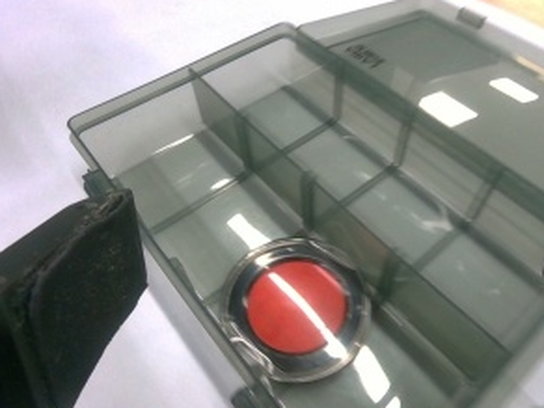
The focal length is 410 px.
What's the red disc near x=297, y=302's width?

0.042 m

